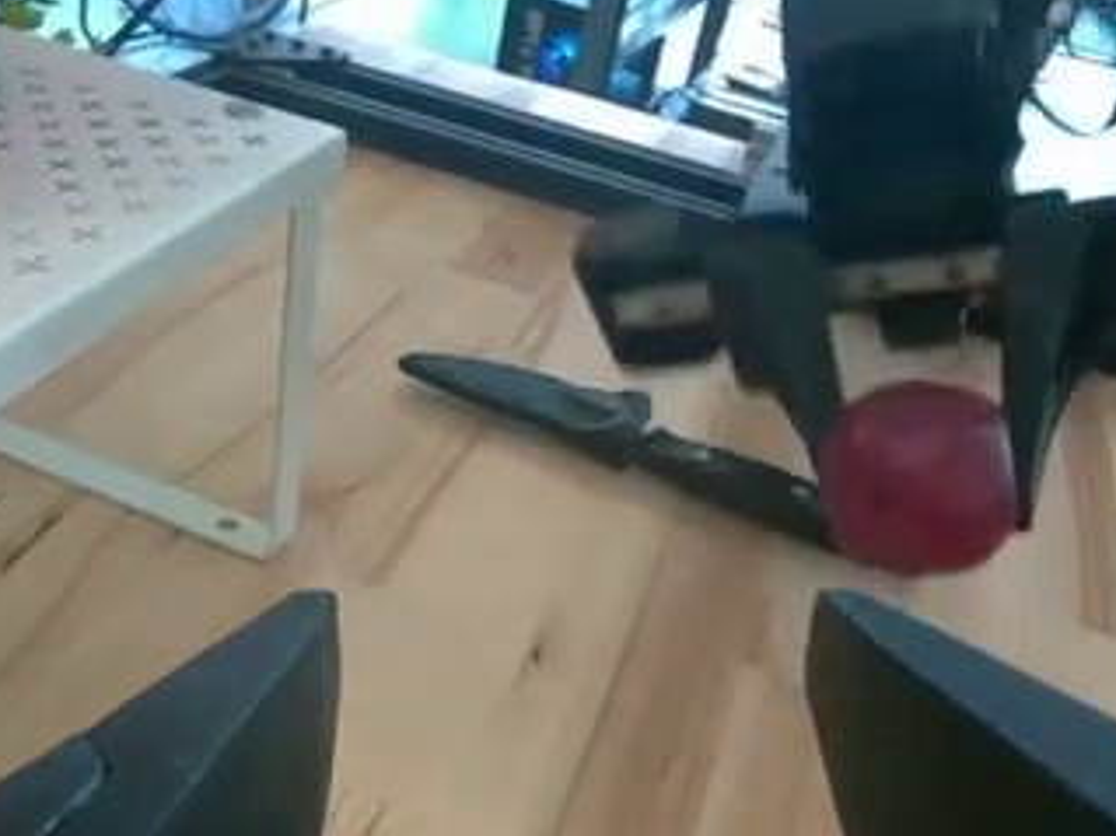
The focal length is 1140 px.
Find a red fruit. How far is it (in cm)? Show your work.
Location: (914, 456)
Edges: (906, 382), (926, 573)
Size in the image = sqrt((926 - 906)^2 + (573 - 382)^2) = 192 px
Physical size ≈ 4.4 cm
Depth = focal length * physical size / size in the image = 1140 * 4.4 / 192 = 26.1 cm
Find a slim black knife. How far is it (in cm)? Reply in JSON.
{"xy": [589, 418], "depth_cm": 42.6}
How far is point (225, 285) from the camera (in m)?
0.49
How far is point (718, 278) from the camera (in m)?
0.31
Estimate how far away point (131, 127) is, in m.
0.26
